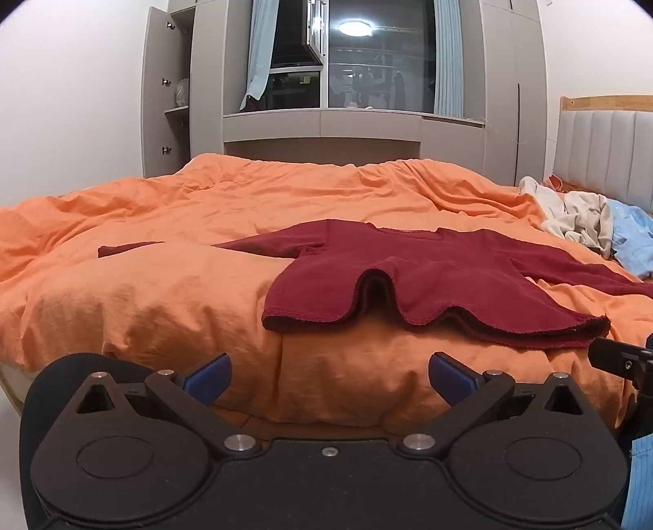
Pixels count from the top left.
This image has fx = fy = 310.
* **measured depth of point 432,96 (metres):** 2.32
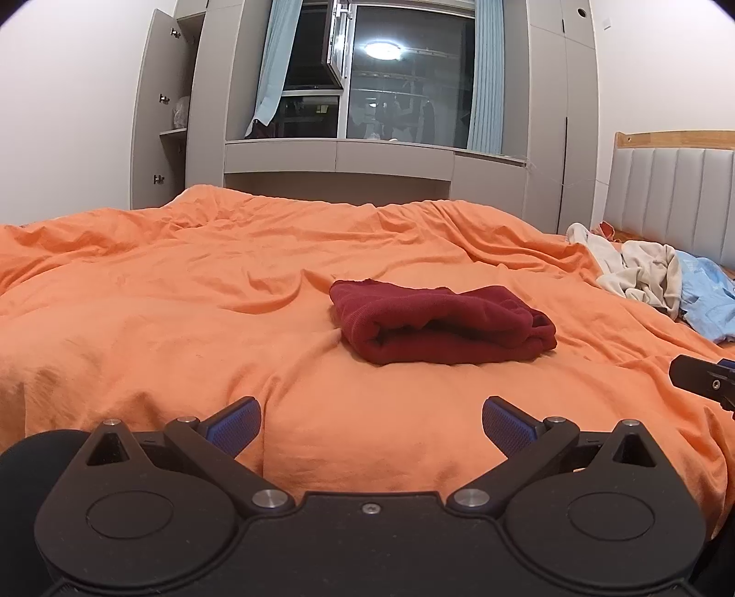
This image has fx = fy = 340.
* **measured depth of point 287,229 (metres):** 1.08
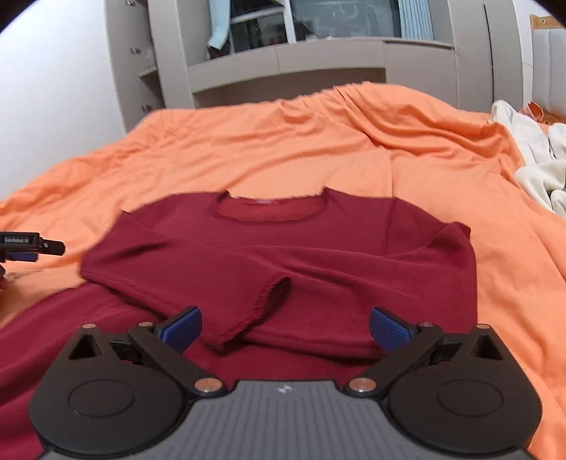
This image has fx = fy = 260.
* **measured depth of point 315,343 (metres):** 0.17
